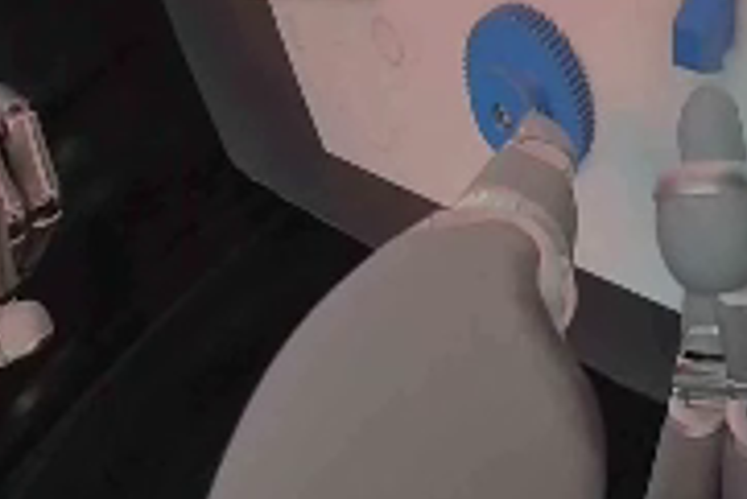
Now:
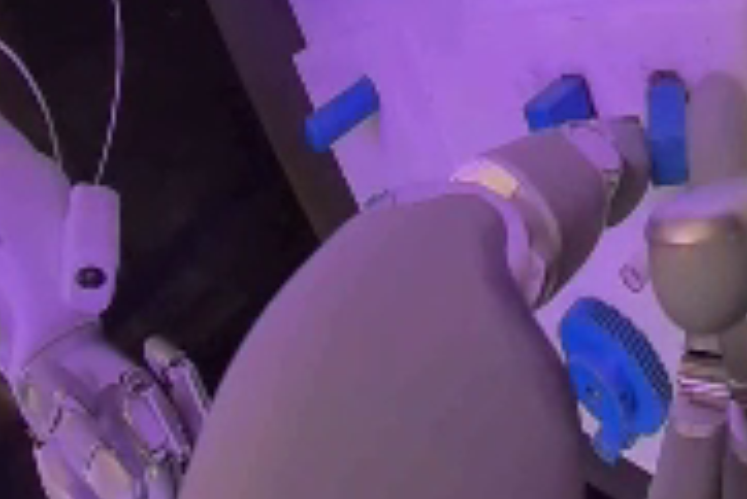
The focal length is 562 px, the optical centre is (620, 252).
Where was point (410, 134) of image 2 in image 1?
out of view
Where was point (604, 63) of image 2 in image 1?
out of view
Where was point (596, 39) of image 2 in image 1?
out of view
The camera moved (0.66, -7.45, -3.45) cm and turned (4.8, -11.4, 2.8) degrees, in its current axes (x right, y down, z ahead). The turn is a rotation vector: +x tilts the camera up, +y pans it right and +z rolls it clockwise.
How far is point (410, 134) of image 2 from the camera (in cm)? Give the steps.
In image 1: out of view, so can't triangulate
Depth by eye: about 27.0 cm
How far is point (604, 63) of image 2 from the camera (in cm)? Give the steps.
In image 1: out of view, so can't triangulate
Depth by eye: about 16.1 cm
